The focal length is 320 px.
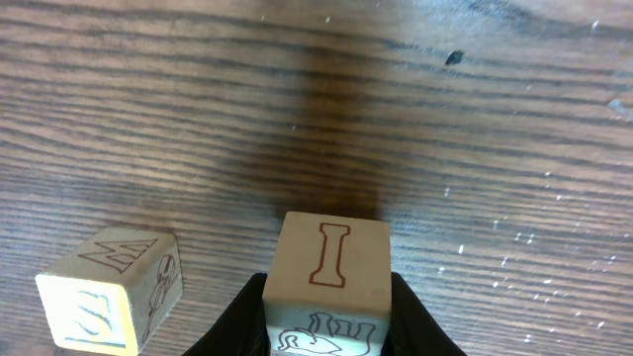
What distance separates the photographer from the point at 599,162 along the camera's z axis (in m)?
0.097

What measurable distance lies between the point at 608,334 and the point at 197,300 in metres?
0.158

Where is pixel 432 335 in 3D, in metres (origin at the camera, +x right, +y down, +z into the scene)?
(0.023, 0.031, 0.063)

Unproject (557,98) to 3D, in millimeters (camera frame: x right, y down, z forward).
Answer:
(70, -23, 92)

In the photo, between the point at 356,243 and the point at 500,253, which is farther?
the point at 500,253

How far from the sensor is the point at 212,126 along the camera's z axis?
0.107 meters

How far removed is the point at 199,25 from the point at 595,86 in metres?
0.116

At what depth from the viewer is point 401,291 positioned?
0.079 m

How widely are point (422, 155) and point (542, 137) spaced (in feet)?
0.116

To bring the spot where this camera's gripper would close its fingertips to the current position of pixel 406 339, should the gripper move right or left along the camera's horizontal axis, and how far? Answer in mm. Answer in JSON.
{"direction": "right", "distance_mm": 18}

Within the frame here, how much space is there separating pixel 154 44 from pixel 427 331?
0.109m

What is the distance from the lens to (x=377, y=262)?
0.277 feet

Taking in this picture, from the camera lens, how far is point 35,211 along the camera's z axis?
127mm

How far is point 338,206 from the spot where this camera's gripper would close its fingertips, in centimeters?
3.0

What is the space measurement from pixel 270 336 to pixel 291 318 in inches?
0.42

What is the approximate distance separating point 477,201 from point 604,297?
0.197 feet

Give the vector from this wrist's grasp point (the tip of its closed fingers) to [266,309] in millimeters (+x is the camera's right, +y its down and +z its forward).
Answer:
(-11, -2, -18)

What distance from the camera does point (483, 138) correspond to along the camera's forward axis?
0.323 feet

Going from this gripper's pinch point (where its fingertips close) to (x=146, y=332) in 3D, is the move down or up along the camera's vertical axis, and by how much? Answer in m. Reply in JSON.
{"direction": "down", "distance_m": 0.018}

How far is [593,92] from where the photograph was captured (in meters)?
0.091

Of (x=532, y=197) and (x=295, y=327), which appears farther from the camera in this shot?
(x=532, y=197)

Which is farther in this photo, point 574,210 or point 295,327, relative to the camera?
point 574,210

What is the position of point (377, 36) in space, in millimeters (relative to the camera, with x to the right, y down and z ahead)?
(17, -41, 92)

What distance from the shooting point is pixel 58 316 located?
0.102 metres

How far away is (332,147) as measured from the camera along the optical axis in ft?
0.344
